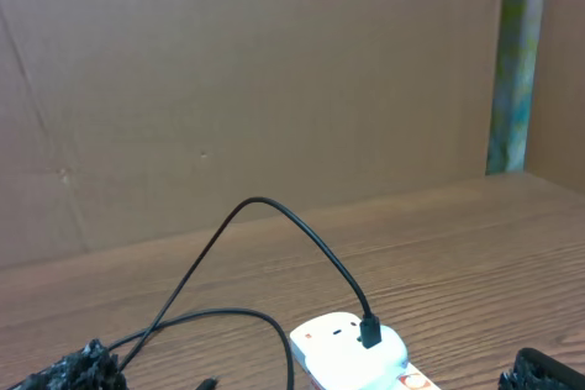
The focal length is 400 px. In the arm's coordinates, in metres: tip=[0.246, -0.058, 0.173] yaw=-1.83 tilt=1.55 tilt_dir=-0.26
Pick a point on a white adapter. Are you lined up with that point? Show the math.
White adapter: at (347, 358)
Going straight down, the gripper lands: below the picture
Gap right in the picture: about 0.005 m
Gap up in the picture: about 0.136 m
Picture right, in the arm's axes = (cos(yaw), sin(yaw)) = (cos(-1.83), sin(-1.83)) = (-0.256, -0.967)
Picture up, in the arm's axes = (-sin(yaw), cos(yaw)) = (0.967, -0.256)
Move = gap right * picture right + gap up * picture up = 0.005 * (-0.256, -0.967) + 0.136 * (0.967, -0.256) = (0.130, -0.040) m
Goal = tip + move = (0.246, -0.058) + (0.130, -0.040) = (0.376, -0.098) m
Distance to move = sqrt(0.130^2 + (-0.040)^2) = 0.136 m
Lined up (within 0.02 m)? 0.136 >= 0.02, so no
